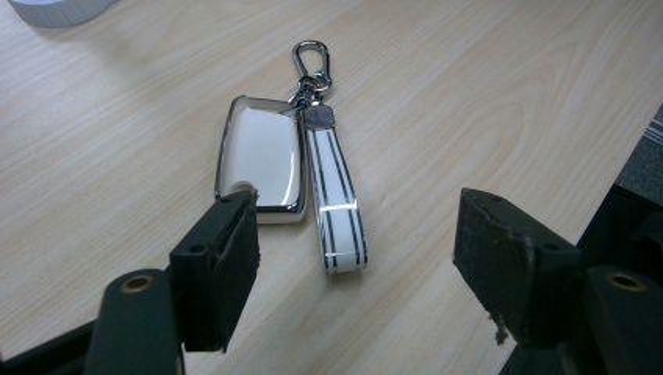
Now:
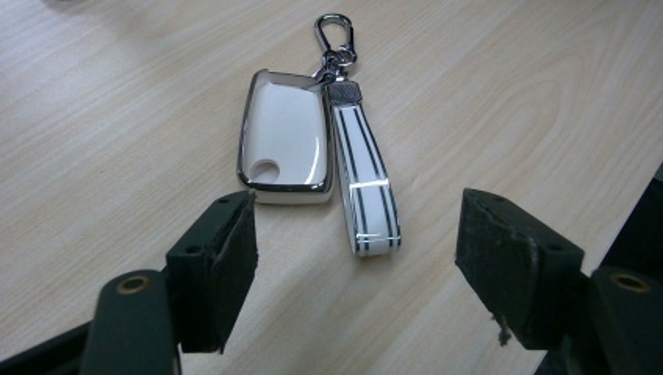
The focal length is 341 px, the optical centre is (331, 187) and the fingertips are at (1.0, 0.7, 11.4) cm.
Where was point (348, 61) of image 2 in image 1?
[323, 86]
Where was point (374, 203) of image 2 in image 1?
[342, 225]
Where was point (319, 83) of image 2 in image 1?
[294, 108]
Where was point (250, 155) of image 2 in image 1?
[228, 177]
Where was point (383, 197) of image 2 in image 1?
[351, 219]
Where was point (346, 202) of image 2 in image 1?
[318, 221]
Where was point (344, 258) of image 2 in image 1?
[316, 275]
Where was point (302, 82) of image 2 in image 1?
[279, 106]
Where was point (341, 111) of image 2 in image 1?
[315, 135]
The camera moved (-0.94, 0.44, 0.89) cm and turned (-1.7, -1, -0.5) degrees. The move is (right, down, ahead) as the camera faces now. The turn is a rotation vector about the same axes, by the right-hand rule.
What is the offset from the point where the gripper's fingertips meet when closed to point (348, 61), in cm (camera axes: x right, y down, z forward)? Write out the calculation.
Match in image 1: (323, 86)
Lens distortion: small
With the camera's turn undone = (323, 86) rotated by (1.7, 1, 0.5) degrees = (330, 75)
Disparity in x = 330 − 348 = -18 px
Pixels from centre = 330 − 331 = -1 px
Depth = (focal length × move right − pixels from centre × move ahead) ÷ disparity = (341 × (-0.94) − (-1) × 0.89) ÷ (-18) = (-320.54 − (-0.89)) ÷ (-18) = -319.65 ÷ (-18) = 17.8 cm
Right of the camera = (x − centre x) × depth ÷ focal length = (348 − 331) × 17.8 ÷ 341 = 0.9 cm
Down from the camera = (y − centre y) × depth ÷ focal length = (61 − 187) × 17.8 ÷ 341 = -6.6 cm
From the fingertips = (right, down, depth) − fingertips = (0.9, -6.6, 17.8) − (1.0, 0.7, 11.4) = (-0.1, -7.3, 6.4) cm
Is that point where the fingertips would close? no
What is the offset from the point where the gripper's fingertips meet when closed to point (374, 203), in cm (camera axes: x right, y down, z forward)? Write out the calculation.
Match in image 1: (342, 225)
Lens distortion: small
With the camera's turn undone = (342, 225) rotated by (1.7, 1, 0.5) degrees = (348, 215)
Disparity in x = 348 − 374 = -26 px
Pixels from centre = 348 − 331 = 17 px
Depth = (focal length × move right − pixels from centre × move ahead) ÷ disparity = (341 × (-0.94) − 17 × 0.89) ÷ (-26) = (-320.54 − 15.13) ÷ (-26) = -335.67 ÷ (-26) = 12.9 cm
Right of the camera = (x − centre x) × depth ÷ focal length = (374 − 331) × 12.9 ÷ 341 = 1.6 cm
Down from the camera = (y − centre y) × depth ÷ focal length = (203 − 187) × 12.9 ÷ 341 = 0.6 cm
From the fingertips = (right, down, depth) − fingertips = (1.6, 0.6, 12.9) − (1.0, 0.7, 11.4) = (0.6, -0.1, 1.5) cm
Is that point where the fingertips would close? no
